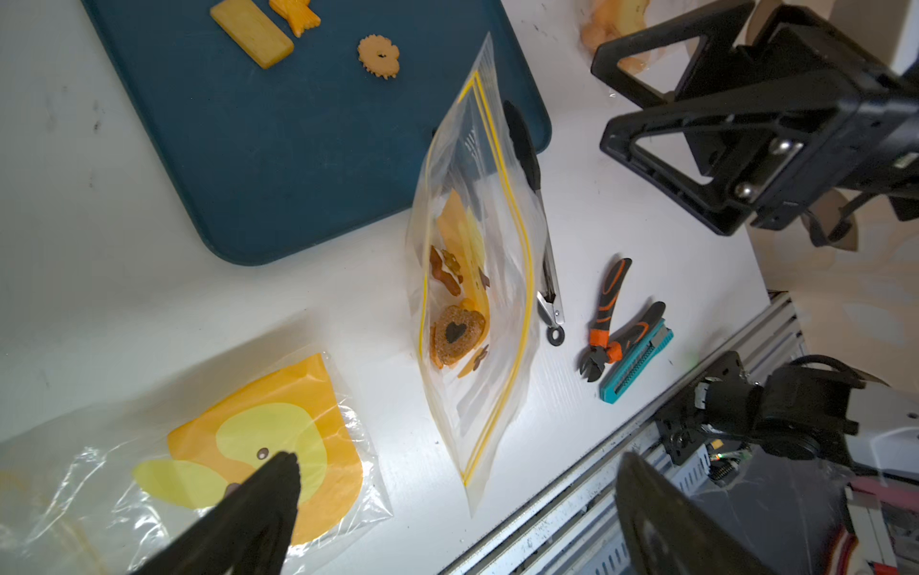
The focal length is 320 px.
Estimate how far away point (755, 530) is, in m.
0.47
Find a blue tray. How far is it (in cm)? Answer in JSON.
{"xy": [292, 148], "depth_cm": 28.3}
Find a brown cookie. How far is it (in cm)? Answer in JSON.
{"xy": [461, 324], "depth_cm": 28.4}
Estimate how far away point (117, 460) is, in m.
0.22
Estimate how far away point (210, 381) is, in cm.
24.6
